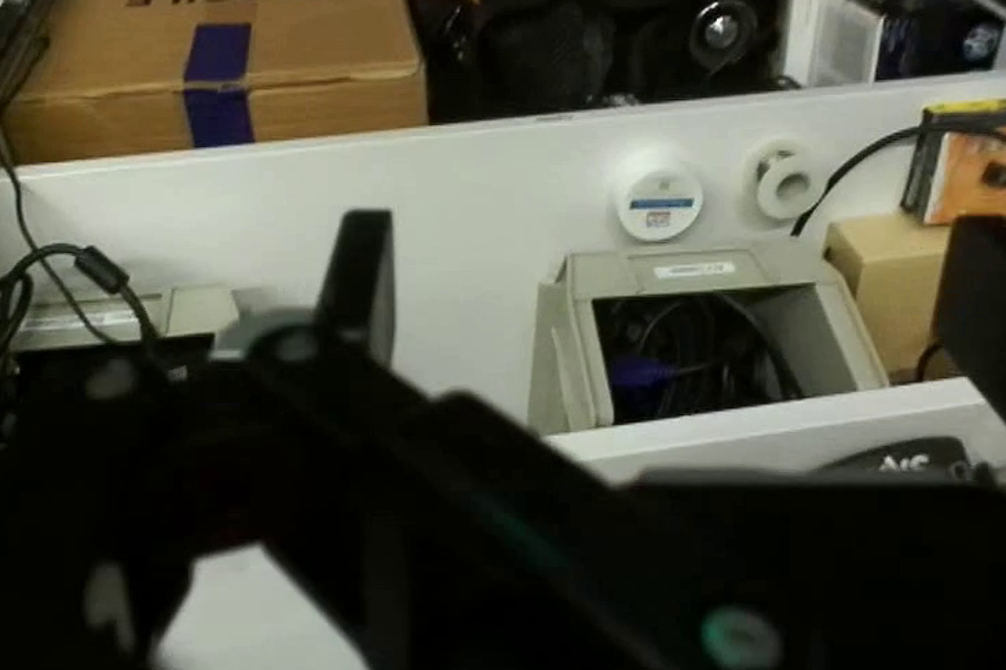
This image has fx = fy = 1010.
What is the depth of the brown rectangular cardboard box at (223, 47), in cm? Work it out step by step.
Real size ≈ 30.7 cm
Edge pixels: (36, 65), (411, 30)
Size in the image = √((411 - 36)² + (65 - 30)²) = 377 px
Distance from the camera = focal length × real size / size in the image = 1010 × 30.7 / 377 = 82.2 cm
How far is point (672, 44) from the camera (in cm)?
98.6
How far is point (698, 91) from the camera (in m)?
1.00
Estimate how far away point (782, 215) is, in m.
0.79
